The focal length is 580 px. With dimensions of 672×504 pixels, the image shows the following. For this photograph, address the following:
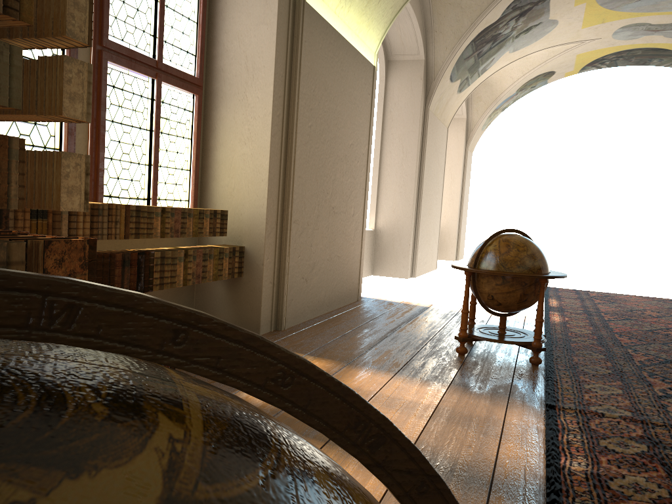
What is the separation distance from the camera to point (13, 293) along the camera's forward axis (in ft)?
1.14

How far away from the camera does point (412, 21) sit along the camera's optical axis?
42.0ft

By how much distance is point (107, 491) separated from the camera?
26 cm

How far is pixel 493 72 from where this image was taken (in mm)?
17168

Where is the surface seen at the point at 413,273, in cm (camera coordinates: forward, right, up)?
(1457, 195, -24)

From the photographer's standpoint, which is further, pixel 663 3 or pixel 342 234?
pixel 663 3

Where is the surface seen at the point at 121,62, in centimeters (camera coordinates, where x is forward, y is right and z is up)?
(543, -200, 188)

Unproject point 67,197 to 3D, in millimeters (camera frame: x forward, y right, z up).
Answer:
(2635, -1214, 298)

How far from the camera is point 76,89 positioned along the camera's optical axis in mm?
2625

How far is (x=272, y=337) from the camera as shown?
6.75 m

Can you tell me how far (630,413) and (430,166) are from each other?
11072 mm

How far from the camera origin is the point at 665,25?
55.1ft

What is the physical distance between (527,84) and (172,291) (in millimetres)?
17997

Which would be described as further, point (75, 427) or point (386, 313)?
point (386, 313)

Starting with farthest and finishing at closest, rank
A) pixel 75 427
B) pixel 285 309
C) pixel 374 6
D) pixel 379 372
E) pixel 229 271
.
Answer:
pixel 374 6
pixel 285 309
pixel 229 271
pixel 379 372
pixel 75 427

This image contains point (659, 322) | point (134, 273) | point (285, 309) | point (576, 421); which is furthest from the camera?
point (659, 322)

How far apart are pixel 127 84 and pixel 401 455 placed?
5.85 meters

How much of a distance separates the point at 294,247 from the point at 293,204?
1.83 ft

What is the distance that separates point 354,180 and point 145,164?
4.07 metres

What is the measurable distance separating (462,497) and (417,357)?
124 inches

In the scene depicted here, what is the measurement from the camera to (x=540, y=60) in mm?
19016

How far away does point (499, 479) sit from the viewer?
340 centimetres

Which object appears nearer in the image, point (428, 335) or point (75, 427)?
point (75, 427)
